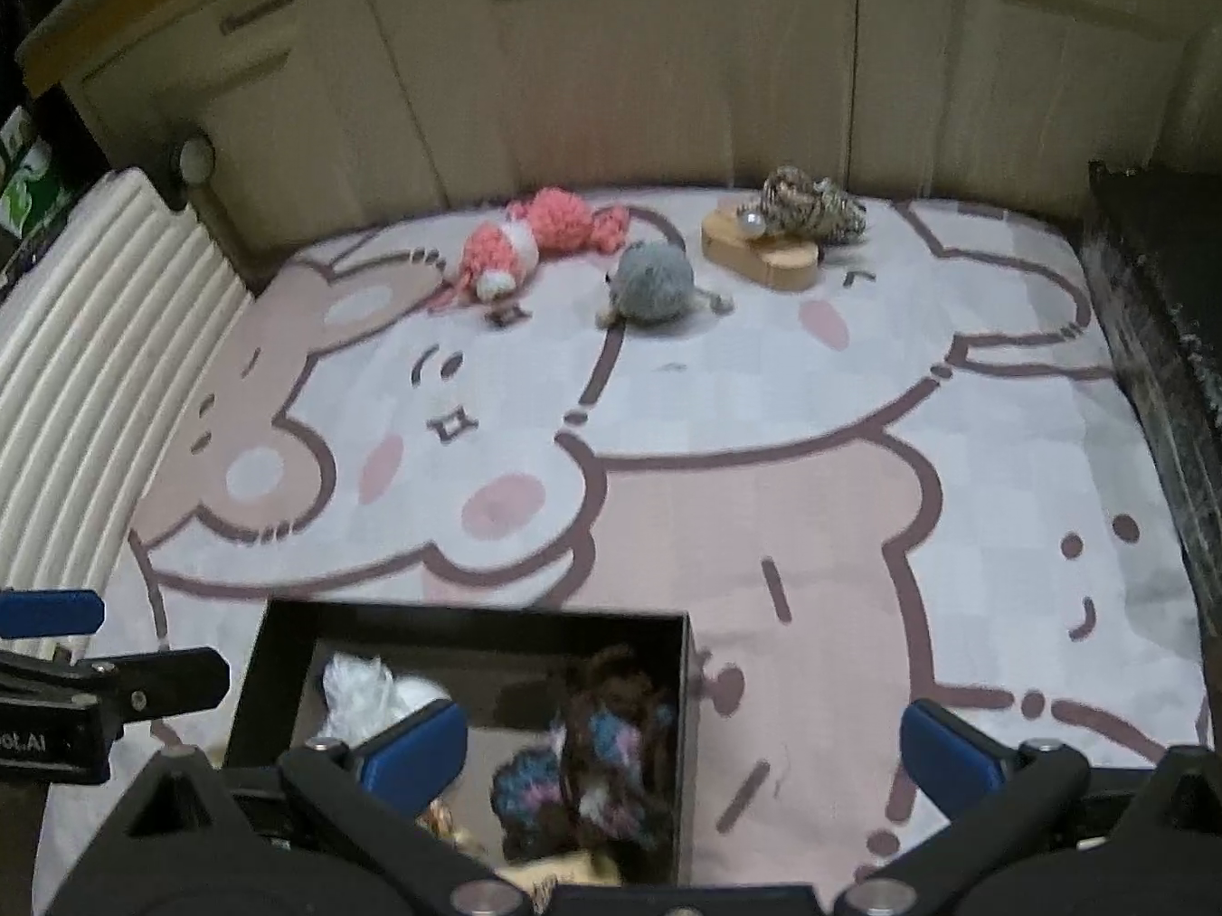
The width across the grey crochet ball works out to 53mm.
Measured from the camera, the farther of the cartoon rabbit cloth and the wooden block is the wooden block.
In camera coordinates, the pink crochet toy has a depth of 423mm.
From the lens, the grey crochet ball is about 378mm away.
